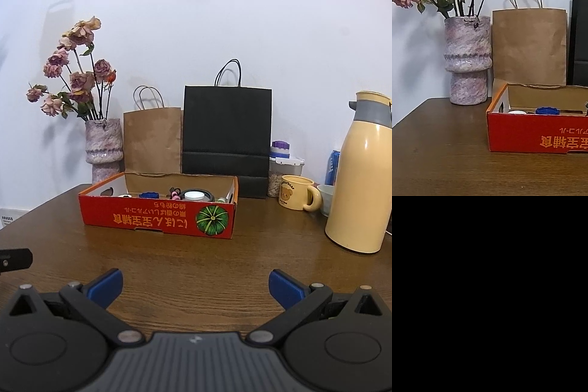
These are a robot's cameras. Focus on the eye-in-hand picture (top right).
Compute the norm of the vector from the wooden table @ x=549, y=184 to the spot at x=460, y=146.
A) 39.9 cm B) 19.4 cm C) 9.4 cm D) 82.1 cm
Answer:
B) 19.4 cm
Compute the norm of the vector from the spot at x=393, y=106 to the spot at x=544, y=61.
A) 55.4 cm B) 25.3 cm C) 17.1 cm D) 37.4 cm
Answer:
A) 55.4 cm
Compute the norm of the vector from the spot at x=553, y=17 to the spot at x=465, y=8.
A) 13.5 cm B) 27.0 cm
Answer:
B) 27.0 cm
